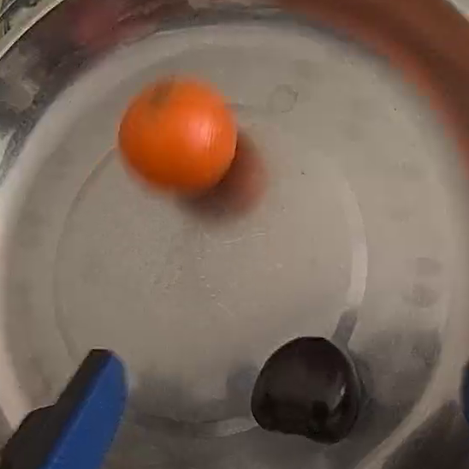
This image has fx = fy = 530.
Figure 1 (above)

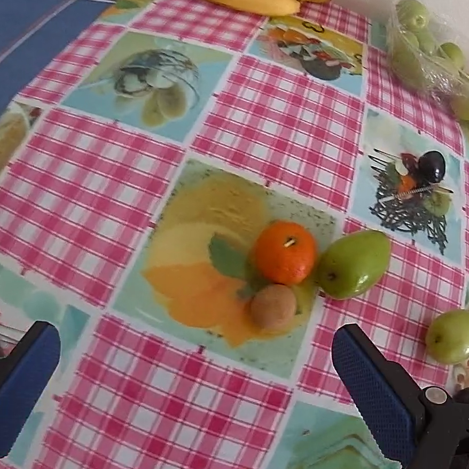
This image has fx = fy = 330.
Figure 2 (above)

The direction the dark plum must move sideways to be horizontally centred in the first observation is left.
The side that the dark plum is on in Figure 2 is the right.
